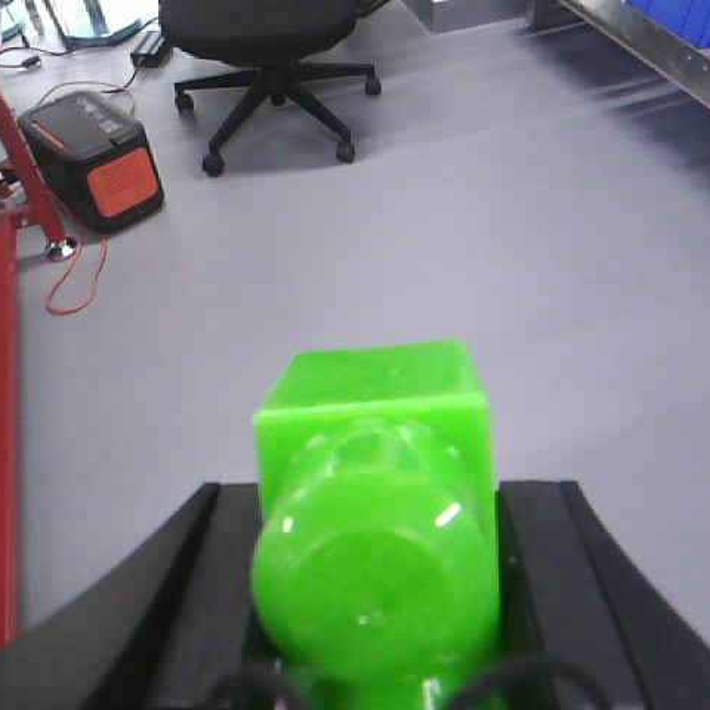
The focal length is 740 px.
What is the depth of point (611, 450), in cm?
140.5
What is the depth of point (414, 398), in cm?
10.4
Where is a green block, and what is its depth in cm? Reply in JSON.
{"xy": [376, 587], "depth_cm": 8.7}
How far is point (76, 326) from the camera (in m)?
1.676
